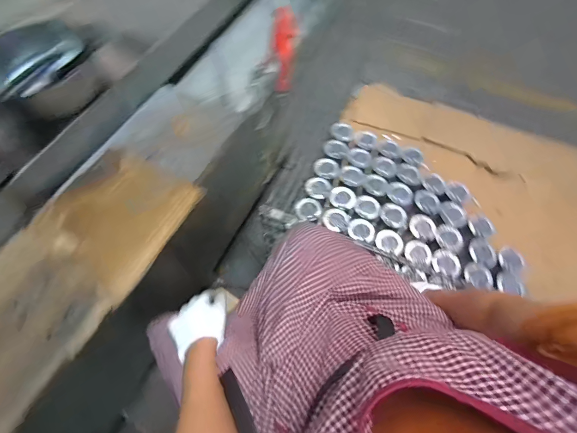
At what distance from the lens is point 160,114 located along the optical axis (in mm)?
597

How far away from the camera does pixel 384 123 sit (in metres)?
1.45

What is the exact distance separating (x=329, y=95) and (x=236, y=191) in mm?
909

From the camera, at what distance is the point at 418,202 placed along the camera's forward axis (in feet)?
3.77

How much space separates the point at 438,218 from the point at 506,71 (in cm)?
95.9

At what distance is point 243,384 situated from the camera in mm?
513

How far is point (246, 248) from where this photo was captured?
4.165 ft

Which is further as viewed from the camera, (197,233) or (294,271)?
(197,233)

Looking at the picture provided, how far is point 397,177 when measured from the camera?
121.1 cm

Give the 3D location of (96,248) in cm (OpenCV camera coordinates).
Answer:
(-28.9, 4.7, 50.4)

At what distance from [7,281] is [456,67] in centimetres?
193.9

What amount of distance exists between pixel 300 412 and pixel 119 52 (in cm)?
71.5

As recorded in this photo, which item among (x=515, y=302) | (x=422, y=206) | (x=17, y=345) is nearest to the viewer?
(x=515, y=302)

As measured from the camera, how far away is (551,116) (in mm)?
1469

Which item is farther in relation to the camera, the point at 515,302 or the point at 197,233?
the point at 197,233

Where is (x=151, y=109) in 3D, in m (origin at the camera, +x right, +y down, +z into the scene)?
(-0.254, -0.199, 0.608)

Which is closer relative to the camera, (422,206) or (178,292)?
(178,292)

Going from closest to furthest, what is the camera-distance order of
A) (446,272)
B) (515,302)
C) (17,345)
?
(515,302), (17,345), (446,272)

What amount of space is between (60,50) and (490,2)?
1460 mm

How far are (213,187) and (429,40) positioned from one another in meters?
1.32

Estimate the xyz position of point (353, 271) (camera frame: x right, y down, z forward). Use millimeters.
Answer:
(114, 95, 575)

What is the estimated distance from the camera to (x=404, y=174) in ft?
3.96

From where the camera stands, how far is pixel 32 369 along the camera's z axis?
0.44 meters
